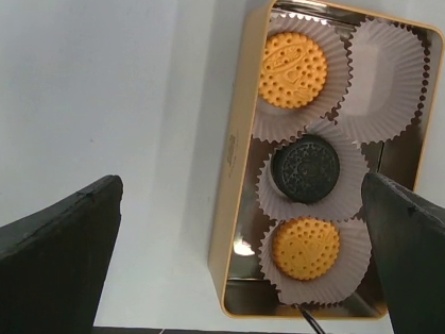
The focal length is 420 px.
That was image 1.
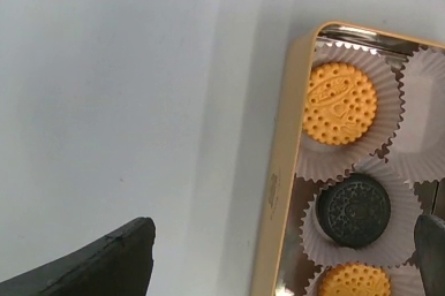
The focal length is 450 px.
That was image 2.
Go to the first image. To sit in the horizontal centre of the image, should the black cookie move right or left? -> Left
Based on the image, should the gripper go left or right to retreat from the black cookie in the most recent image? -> Left
